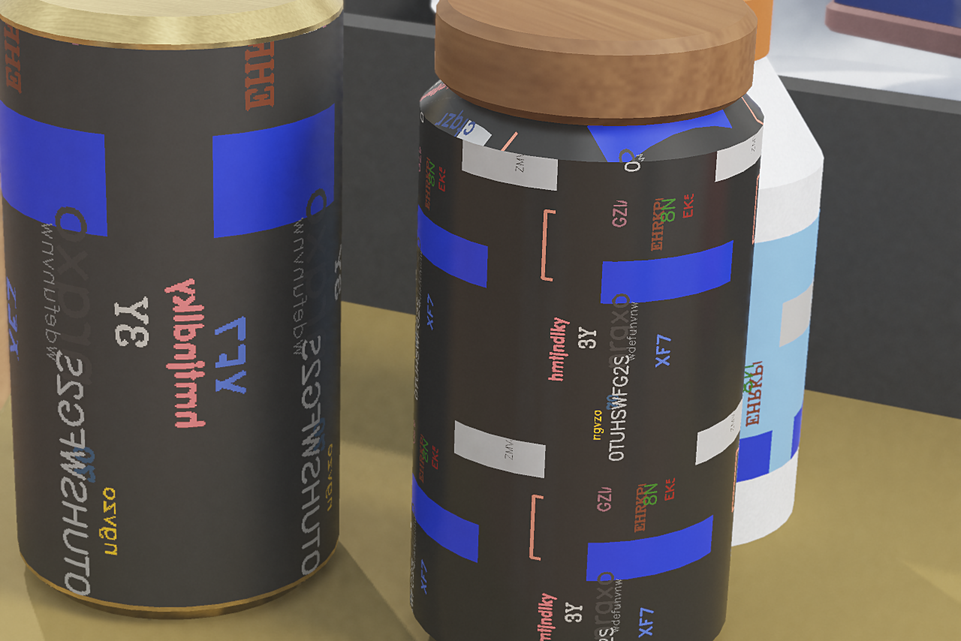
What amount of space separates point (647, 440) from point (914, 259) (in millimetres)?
160

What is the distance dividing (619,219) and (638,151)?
0.040 feet

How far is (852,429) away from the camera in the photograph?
22.39 inches

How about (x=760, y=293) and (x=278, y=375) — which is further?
(x=760, y=293)

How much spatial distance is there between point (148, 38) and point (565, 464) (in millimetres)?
106

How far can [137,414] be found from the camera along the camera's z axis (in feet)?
1.49

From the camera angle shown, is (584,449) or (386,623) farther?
(386,623)

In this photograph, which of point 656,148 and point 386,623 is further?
point 386,623

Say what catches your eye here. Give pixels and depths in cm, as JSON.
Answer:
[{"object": "can", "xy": [173, 296], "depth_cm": 44.5}]

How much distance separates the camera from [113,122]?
0.43 metres

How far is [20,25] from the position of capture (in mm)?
436

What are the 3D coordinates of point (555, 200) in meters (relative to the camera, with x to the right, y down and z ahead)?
(0.013, -0.021, 0.411)

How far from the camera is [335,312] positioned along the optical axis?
0.47 meters

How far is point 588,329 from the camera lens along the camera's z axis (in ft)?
1.38

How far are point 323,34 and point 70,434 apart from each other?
0.298 ft

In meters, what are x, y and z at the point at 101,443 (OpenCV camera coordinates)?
(-0.072, 0.023, 0.457)

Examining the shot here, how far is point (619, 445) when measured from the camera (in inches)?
16.85

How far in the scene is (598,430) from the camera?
426mm
